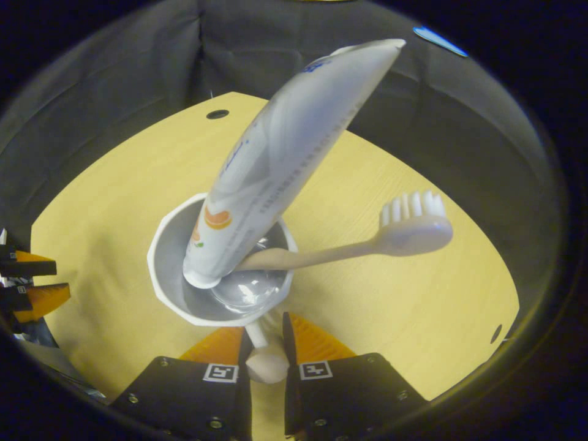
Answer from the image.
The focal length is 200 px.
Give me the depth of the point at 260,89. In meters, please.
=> 0.491 meters.
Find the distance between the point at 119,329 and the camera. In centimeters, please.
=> 13.1 centimeters.
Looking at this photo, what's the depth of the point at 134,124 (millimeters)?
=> 576 millimeters.
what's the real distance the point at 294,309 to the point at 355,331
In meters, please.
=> 0.074 meters.
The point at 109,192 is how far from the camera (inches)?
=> 9.4 inches.
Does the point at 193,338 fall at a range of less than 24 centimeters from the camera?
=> Yes.
